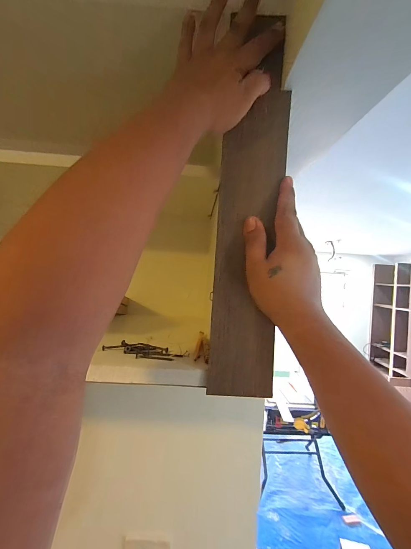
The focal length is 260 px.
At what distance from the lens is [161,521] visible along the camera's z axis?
29.25 inches

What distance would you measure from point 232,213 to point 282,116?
5.08 inches

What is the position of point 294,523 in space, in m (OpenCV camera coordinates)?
(0.715, 2.000, 2.055)

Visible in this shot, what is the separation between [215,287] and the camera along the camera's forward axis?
0.970 feet

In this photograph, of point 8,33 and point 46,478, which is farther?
point 8,33

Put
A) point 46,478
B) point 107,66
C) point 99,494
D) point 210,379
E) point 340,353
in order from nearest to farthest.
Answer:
point 46,478
point 340,353
point 210,379
point 99,494
point 107,66

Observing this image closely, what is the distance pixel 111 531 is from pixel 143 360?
2.418 feet

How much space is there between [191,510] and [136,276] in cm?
72.2

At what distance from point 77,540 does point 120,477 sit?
0.506ft

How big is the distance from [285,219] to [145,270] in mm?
445

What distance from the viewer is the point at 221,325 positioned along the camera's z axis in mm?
297

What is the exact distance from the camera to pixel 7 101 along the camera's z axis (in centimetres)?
72.8

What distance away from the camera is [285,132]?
299 mm

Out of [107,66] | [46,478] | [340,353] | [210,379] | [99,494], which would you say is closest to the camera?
[46,478]

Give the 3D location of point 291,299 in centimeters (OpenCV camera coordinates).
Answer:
(8.5, 2.5, 25.3)

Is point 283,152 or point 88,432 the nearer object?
point 283,152

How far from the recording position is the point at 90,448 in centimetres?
74.6

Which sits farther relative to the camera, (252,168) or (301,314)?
(252,168)

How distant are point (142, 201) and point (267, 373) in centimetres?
23.1

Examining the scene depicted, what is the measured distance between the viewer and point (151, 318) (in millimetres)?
659

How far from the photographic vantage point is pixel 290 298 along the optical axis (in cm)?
25.3

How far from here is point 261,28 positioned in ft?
0.937

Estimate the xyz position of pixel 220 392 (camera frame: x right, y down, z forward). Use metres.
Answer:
(0.017, 0.134, 0.289)
